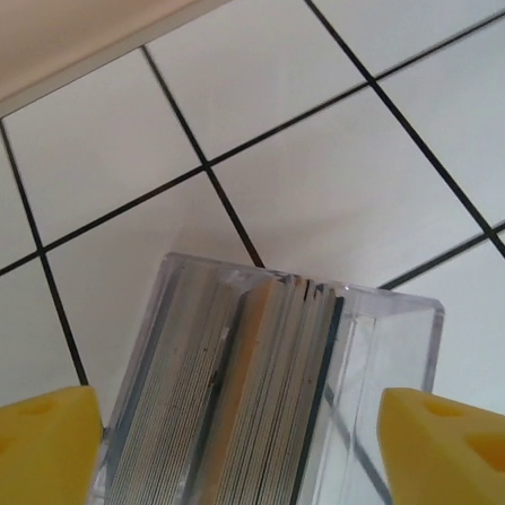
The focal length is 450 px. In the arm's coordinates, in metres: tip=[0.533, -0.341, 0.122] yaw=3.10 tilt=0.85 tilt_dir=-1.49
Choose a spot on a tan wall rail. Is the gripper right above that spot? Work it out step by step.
Tan wall rail: pixel (9, 51)
Going straight down, the gripper lands at: (272, 417)
Offset right in the picture ≈ -0.151 m
Offset up in the picture ≈ 0.205 m
Picture right, in the arm's axes = (cos(yaw), sin(yaw)) = (cos(3.10), sin(3.10)) = (-0.999, 0.042)
Picture up, in the arm's axes = (-sin(yaw), cos(yaw)) = (-0.042, -0.999)
Move = offset right × picture right + offset up × picture up = -0.151 × (-0.999, 0.042) + 0.205 × (-0.042, -0.999) = (0.142, -0.211) m
Target = tip + move = (0.533, -0.341) + (0.142, -0.211) = (0.675, -0.552) m
Length of the move = √(0.142² + (-0.211)²) = 0.254 m
Lined up (within 0.02 m)? 0.254 ≥ 0.02, so no
